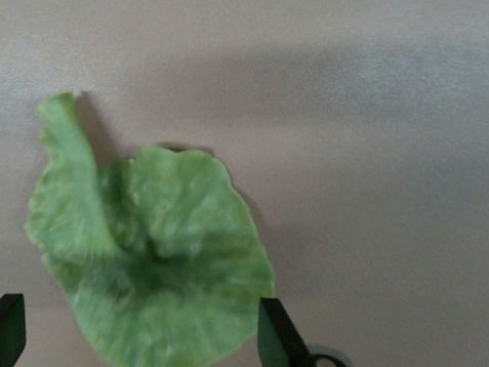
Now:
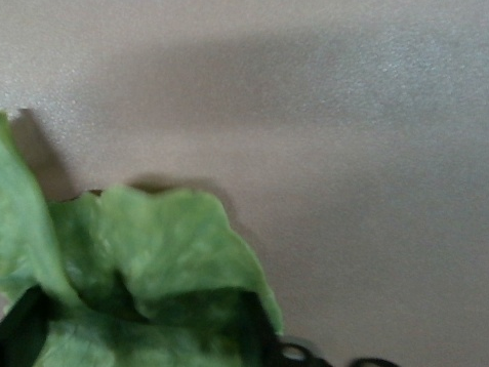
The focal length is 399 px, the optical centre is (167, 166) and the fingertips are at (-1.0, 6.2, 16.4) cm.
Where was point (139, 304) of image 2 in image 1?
[158, 247]
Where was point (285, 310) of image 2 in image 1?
[274, 263]
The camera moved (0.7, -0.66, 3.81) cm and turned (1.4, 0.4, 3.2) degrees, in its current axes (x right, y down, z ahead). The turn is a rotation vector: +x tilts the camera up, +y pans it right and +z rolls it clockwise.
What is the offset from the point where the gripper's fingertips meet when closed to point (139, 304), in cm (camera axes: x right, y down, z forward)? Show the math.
Match in image 1: (158, 247)
Lens distortion: small
With the camera's turn undone = (158, 247) rotated by (-1.4, -0.4, -3.2) degrees = (160, 258)
Disparity in y = 258 - 304 = -46 px
Pixels from centre = 258 - 166 = 92 px
Depth = (focal length · move down - pixels from centre · move ahead) / disparity = (399 · (-0.66) - 92 · 3.81) / (-46) = (-263.34 - 350.52) / (-46) = -613.86 / (-46) = 13.3 cm
Right of the camera = (x - centre x) · depth / focal length = (139 - 167) · 13.3 / 399 = -0.9 cm
Down from the camera = (y - centre y) · depth / focal length = (304 - 166) · 13.3 / 399 = 4.6 cm
From the fingertips = (right, down, depth) - fingertips = (-0.9, 4.6, 13.3) - (-1.0, 6.2, 16.4) = (0.1, -1.6, -3.1) cm
Would closing now pinch that exact spot? no
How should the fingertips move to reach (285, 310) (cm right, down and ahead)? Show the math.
Match in image 1: (274, 263)
Lens distortion: small
With the camera's turn undone = (274, 263) rotated by (-1.4, -0.4, -3.2) degrees = (277, 267)
Disparity in y = 267 - 310 = -43 px
Pixels from centre = 267 - 166 = 101 px
Depth = (focal length · move down - pixels from centre · move ahead) / disparity = (399 · (-0.66) - 101 · 3.81) / (-43) = (-263.34 - 384.81) / (-43) = -648.15 / (-43) = 15.1 cm
Right of the camera = (x - centre x) · depth / focal length = (285 - 167) · 15.1 / 399 = 4.5 cm
Down from the camera = (y - centre y) · depth / focal length = (310 - 166) · 15.1 / 399 = 5.4 cm
From the fingertips = (right, down, depth) - fingertips = (4.5, 5.4, 15.1) - (-1.0, 6.2, 16.4) = (5.5, -0.8, -1.3) cm
Would closing now pinch that exact spot? no
